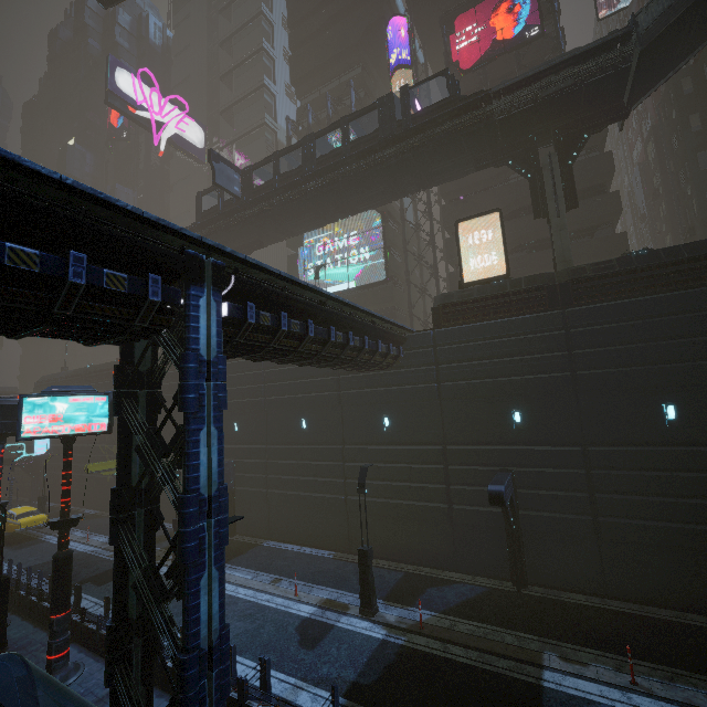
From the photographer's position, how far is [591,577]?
14578mm

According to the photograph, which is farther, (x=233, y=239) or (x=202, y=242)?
(x=233, y=239)

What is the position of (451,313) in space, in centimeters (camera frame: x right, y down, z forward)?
(522, -215, 1886)

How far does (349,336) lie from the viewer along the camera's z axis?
13.9m

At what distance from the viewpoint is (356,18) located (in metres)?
36.7

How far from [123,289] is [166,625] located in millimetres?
6903

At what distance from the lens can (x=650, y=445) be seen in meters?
14.2

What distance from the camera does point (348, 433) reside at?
20.8 metres

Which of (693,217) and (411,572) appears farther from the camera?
(693,217)

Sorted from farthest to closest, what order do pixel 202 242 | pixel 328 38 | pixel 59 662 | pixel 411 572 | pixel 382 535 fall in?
pixel 328 38 → pixel 382 535 → pixel 411 572 → pixel 59 662 → pixel 202 242

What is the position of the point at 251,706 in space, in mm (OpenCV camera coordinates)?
(-2667, 9212, 9227)

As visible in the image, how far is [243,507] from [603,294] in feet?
80.0

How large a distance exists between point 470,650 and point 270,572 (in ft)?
34.4

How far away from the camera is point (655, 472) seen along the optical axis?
1380 centimetres

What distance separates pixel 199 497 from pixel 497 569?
14939mm

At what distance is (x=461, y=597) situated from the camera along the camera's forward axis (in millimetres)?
14945

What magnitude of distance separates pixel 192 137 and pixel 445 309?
175 feet

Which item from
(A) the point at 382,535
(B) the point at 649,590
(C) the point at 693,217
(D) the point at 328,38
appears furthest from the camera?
(D) the point at 328,38

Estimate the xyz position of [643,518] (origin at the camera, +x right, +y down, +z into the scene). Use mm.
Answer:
(11343, 6460, 13828)

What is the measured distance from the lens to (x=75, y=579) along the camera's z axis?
18875 millimetres

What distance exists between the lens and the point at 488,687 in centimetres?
1023

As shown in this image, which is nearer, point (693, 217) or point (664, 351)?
point (664, 351)

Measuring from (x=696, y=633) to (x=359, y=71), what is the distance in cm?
4828
